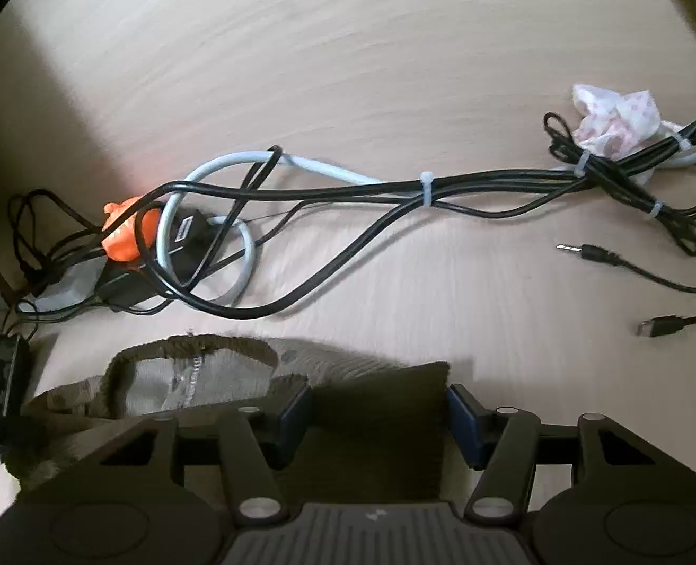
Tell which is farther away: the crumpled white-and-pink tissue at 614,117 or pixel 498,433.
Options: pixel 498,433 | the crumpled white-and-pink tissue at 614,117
the crumpled white-and-pink tissue at 614,117

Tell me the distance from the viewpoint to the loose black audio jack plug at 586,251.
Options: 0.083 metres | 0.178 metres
0.178 metres

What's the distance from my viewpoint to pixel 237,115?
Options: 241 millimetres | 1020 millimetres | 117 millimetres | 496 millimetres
241 millimetres

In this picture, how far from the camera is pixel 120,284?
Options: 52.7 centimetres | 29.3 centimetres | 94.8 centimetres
29.3 centimetres

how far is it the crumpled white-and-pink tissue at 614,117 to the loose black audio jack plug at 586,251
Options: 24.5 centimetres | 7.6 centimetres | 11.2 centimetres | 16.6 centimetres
7.6 centimetres

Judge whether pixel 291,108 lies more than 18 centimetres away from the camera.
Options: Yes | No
Yes

